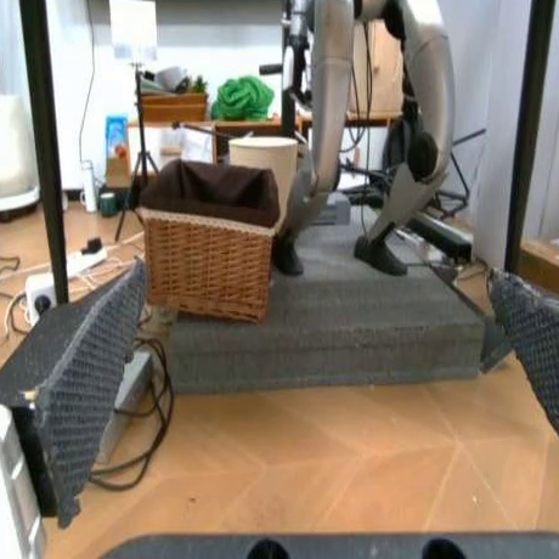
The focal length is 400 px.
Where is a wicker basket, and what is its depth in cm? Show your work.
Pixel: (209, 264)
Edge pixels: (146, 258), (269, 274)
Size in pixels = √((269 − 146)² + (274 − 258)²) = 124 px
True size ≈ 28.8 cm
Depth = focal length × true size / size in pixels = 400 × 28.8 / 124 = 92.9 cm
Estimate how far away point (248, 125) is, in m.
2.211
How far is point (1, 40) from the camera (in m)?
2.280
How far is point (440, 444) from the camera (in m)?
0.795
